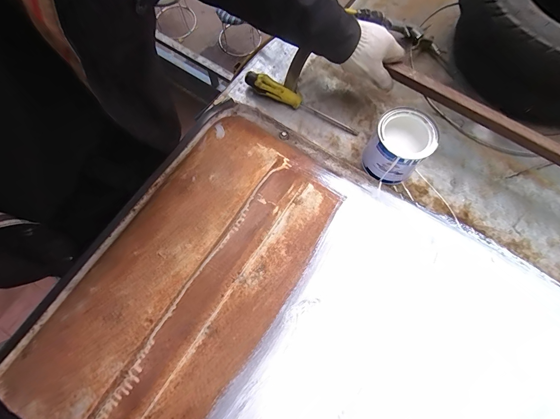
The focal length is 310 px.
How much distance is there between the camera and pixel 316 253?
16.67 inches

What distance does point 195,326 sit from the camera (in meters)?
0.386

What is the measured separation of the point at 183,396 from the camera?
0.365 meters

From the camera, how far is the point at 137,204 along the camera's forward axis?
0.498m

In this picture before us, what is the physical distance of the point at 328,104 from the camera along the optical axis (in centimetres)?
58.4

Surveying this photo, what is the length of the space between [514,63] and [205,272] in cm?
57.9

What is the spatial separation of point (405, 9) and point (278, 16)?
15.36 inches

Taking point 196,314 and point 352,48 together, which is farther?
point 352,48

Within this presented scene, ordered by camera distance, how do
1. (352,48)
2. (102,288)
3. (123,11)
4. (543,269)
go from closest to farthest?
(123,11) < (102,288) < (352,48) < (543,269)

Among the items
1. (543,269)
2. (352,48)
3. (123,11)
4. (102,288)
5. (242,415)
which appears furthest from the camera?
(543,269)

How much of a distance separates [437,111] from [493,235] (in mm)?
240

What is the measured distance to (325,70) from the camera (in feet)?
2.000

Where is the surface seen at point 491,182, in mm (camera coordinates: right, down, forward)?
(364, -47, 548)

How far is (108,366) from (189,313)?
113 millimetres

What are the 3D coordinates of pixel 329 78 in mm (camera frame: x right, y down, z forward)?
(96, -259, 605)

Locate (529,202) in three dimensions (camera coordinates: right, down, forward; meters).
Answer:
(0.419, -0.013, 0.537)

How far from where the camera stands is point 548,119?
1.892ft

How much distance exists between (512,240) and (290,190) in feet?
1.227

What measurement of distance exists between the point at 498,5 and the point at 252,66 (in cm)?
41.1

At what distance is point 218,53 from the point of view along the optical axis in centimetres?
238.2

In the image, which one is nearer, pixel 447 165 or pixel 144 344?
pixel 144 344

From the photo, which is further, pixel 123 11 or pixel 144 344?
pixel 144 344

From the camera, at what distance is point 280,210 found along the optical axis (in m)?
0.443
